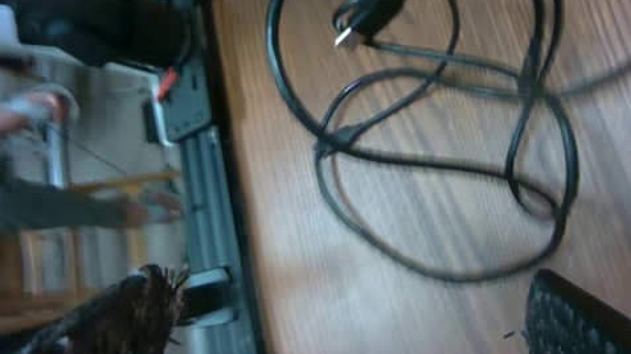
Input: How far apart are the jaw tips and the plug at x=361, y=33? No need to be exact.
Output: 11 in
